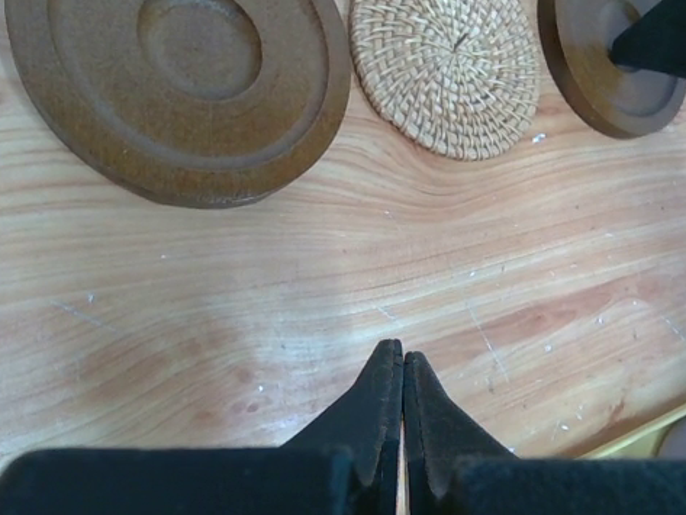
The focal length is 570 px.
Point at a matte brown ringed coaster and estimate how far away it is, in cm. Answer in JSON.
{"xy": [184, 60], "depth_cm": 18.9}
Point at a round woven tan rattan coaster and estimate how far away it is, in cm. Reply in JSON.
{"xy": [443, 38], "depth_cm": 24.5}
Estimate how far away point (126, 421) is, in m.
0.18
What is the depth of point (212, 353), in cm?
19.4
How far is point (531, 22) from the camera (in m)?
0.28
